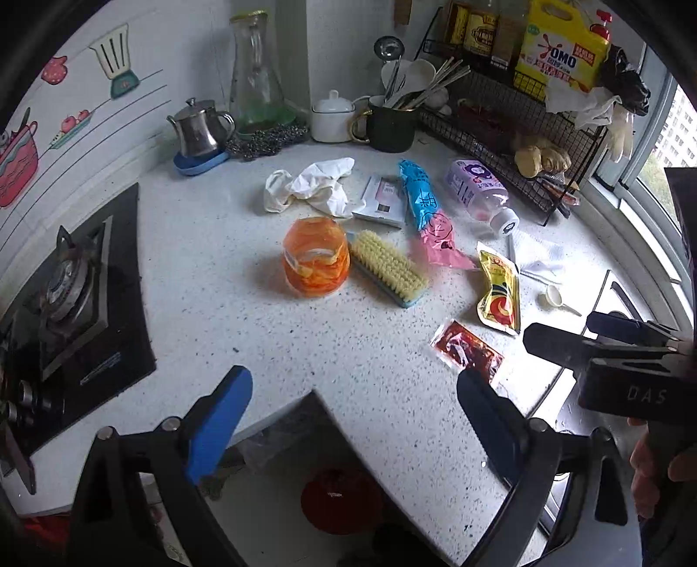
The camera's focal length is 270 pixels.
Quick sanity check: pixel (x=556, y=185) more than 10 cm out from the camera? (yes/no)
Yes.

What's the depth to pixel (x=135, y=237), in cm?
Somewhere near 29.4 cm.

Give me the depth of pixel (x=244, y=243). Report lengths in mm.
Around 295 mm.

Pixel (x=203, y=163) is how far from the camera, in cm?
The camera is 37.3 cm from pixel (x=203, y=163).

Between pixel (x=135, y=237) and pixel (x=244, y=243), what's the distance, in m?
My estimate is 0.197 m.

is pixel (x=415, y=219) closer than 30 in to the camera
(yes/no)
Yes.

